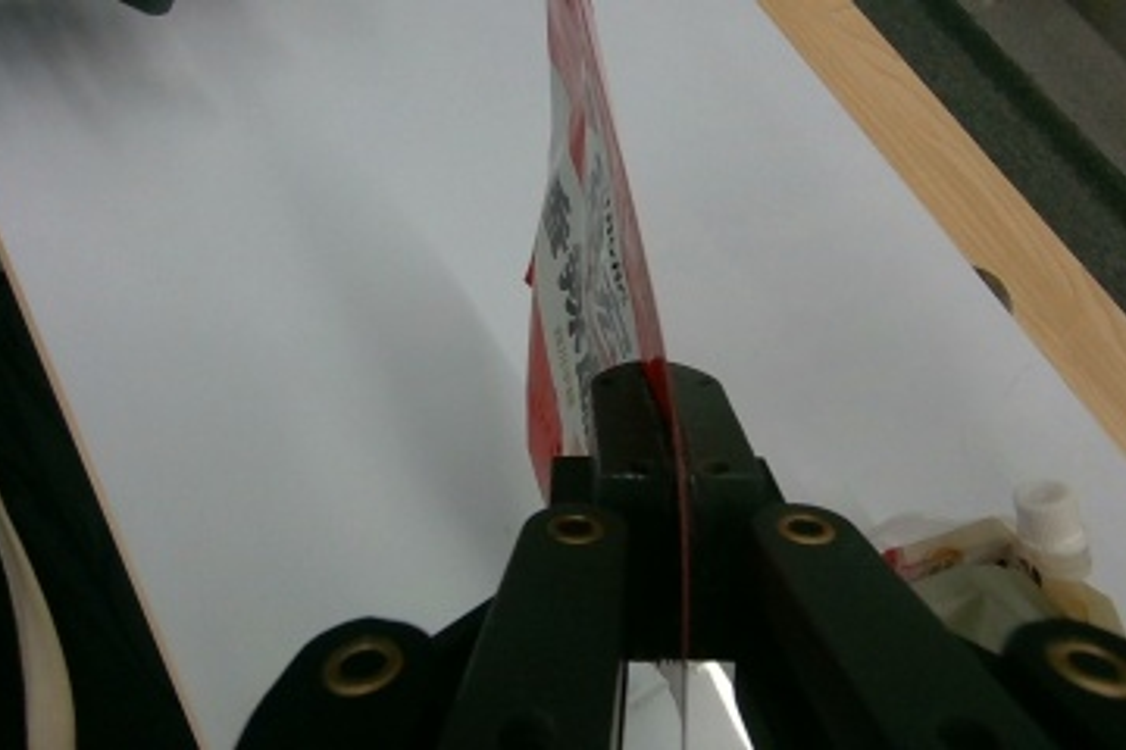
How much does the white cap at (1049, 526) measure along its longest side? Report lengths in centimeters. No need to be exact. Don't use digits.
Three centimetres.

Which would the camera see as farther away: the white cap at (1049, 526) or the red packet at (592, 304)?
The white cap.

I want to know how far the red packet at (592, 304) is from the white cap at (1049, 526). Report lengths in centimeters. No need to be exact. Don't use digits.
Seventeen centimetres.

